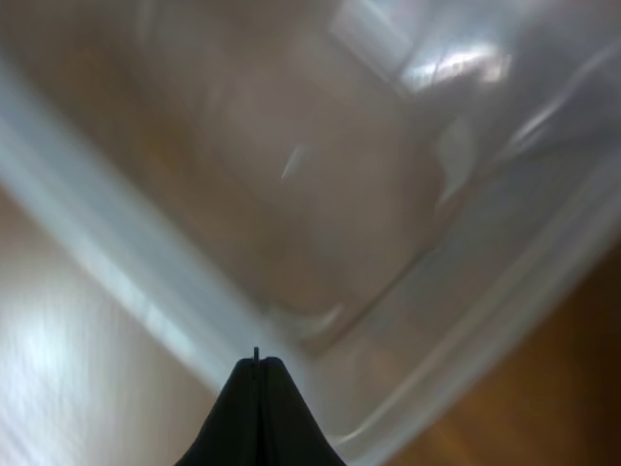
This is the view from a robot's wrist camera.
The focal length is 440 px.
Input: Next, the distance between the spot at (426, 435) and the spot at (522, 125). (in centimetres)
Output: They're about 19.2 centimetres apart.
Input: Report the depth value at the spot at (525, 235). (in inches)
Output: Roughly 10.9 inches from the viewpoint.
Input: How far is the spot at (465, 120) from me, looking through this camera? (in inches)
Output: It's about 10.9 inches away.
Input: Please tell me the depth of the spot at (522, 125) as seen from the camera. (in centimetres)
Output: The spot at (522, 125) sits about 28.1 centimetres away.
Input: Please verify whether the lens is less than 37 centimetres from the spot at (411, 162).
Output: yes
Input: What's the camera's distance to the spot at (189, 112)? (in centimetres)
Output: About 25.4 centimetres.
